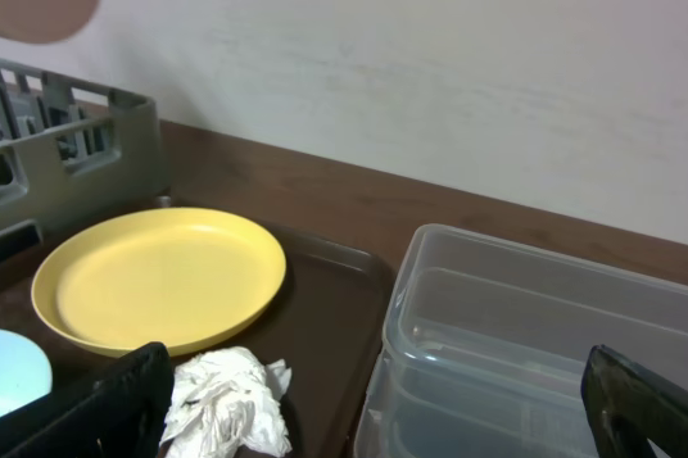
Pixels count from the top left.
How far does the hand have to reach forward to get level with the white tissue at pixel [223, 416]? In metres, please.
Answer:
Approximately 0.091 metres.
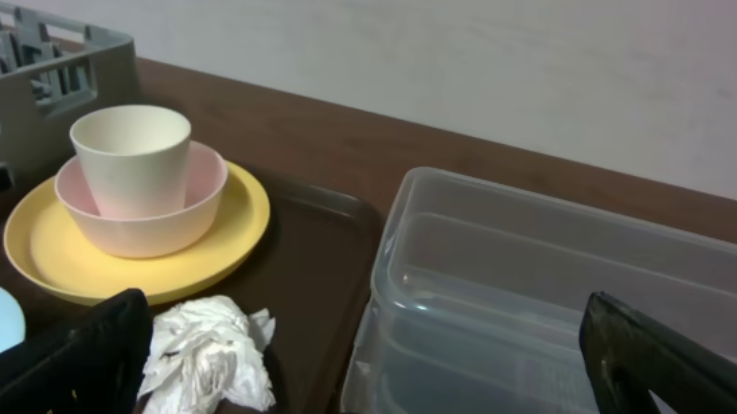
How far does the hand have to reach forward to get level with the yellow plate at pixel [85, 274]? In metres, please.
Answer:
Approximately 0.165 metres.
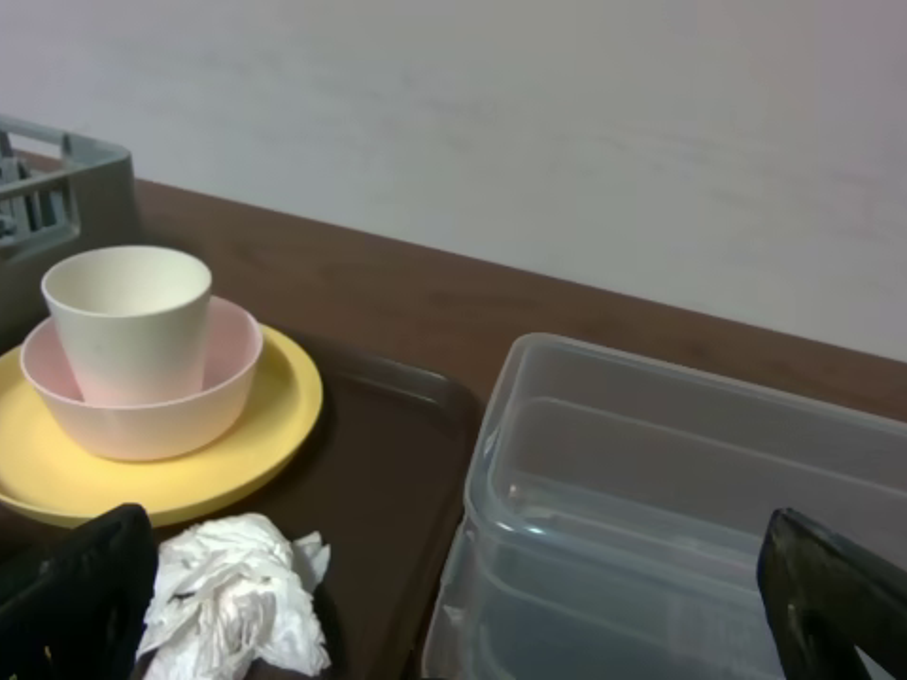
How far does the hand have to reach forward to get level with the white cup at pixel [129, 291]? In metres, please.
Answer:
Approximately 0.229 metres.
